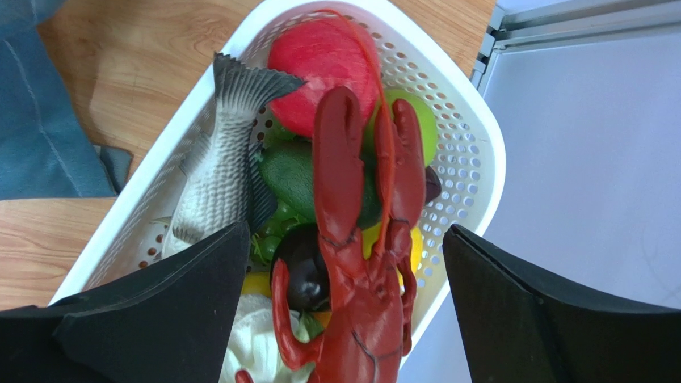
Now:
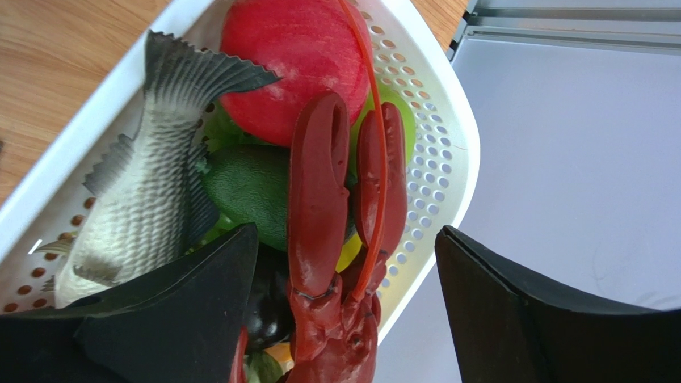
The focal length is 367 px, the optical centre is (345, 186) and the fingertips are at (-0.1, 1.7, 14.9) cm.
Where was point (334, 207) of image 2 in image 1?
[349, 171]
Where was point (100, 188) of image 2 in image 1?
[189, 170]
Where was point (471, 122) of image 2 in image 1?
[487, 114]
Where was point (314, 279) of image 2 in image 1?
[336, 227]
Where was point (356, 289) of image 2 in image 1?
[378, 246]
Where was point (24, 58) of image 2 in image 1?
[147, 97]
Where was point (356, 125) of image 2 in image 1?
[372, 116]
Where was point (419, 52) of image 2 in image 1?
[425, 58]
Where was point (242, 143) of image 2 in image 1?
[290, 141]
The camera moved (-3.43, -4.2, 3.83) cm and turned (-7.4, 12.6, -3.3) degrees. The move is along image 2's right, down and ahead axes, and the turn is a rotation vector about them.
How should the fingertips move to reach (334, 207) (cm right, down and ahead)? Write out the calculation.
Match in image 1: (349, 171)
Lens distortion: small
Without the rotation = (349, 171) rotated by (7.4, -12.6, 3.3) degrees = (269, 120)
Shift in y = 120 - 207 = -87 px
Pixels from centre = 120 - 186 = -66 px
Depth = (focal length * move down - pixels from centre * move ahead) / shift = (367 * (-4.2) - (-66) * 3.83) / (-87) = (-1541.4 - (-252.78)) / (-87) = -1288.62 / (-87) = 14.8 cm
Right of the camera = (x - centre x) * depth / focal length = (334 - 345) * 14.8 / 367 = -0.4 cm
Down from the camera = (y - centre y) * depth / focal length = (207 - 186) * 14.8 / 367 = 0.8 cm
Offset = (right, down, depth) - fingertips = (-0.4, 0.8, 14.8) - (-0.1, 1.7, 14.9) = (-0.3, -0.9, -0.1) cm
Would closing now pinch that exact spot? maybe
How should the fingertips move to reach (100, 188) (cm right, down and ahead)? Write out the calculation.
Match in image 1: (189, 170)
Lens distortion: small
Without the rotation = (189, 170) rotated by (7.4, -12.6, 3.3) degrees = (81, 103)
Shift in y = 103 - 188 = -85 px
Pixels from centre = 103 - 186 = -83 px
Depth = (focal length * move down - pixels from centre * move ahead) / shift = (367 * (-4.2) - (-83) * 3.83) / (-85) = (-1541.4 - (-317.89)) / (-85) = -1223.51 / (-85) = 14.4 cm
Right of the camera = (x - centre x) * depth / focal length = (100 - 345) * 14.4 / 367 = -9.6 cm
Down from the camera = (y - centre y) * depth / focal length = (188 - 186) * 14.4 / 367 = 0.1 cm
Offset = (right, down, depth) - fingertips = (-9.6, 0.1, 14.4) - (-0.1, 1.7, 14.9) = (-9.5, -1.6, -0.5) cm
Would closing now pinch that exact spot? no
